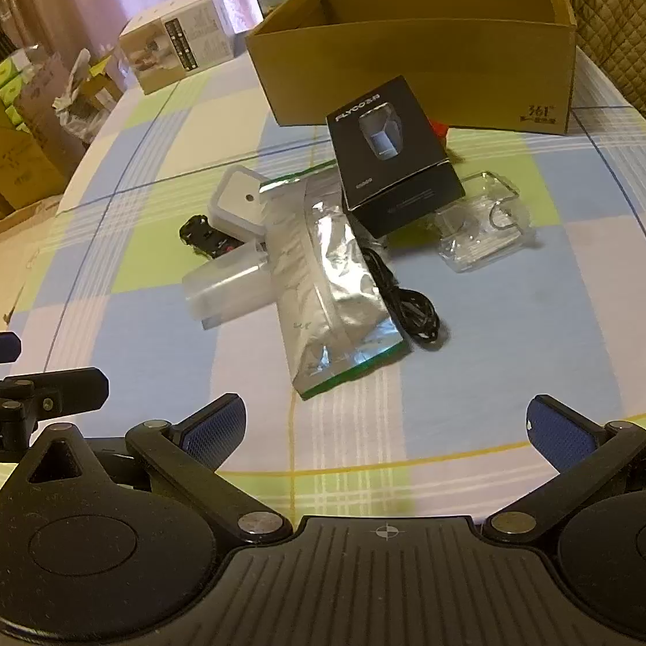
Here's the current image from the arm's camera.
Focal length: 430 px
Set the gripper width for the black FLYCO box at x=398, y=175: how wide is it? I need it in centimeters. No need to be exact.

8

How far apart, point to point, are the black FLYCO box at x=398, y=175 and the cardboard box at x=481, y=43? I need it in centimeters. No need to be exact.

17

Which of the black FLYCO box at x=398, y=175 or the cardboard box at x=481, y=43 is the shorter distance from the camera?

black FLYCO box

